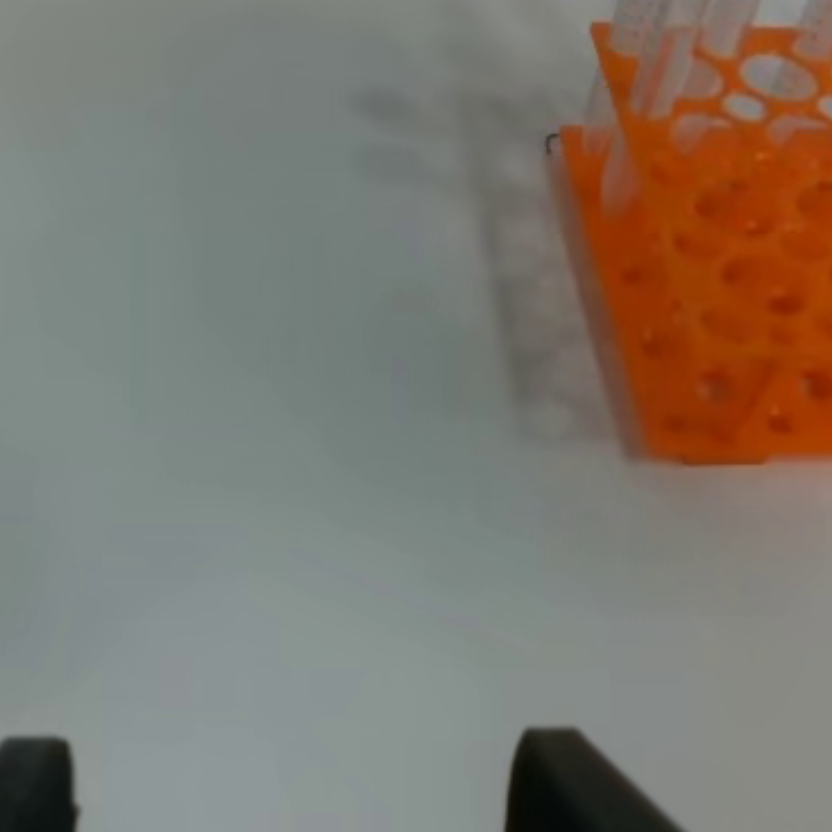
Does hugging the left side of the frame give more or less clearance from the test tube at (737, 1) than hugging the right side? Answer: More
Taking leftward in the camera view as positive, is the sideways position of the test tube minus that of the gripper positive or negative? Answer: Negative
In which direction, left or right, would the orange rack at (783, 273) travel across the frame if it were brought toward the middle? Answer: Left
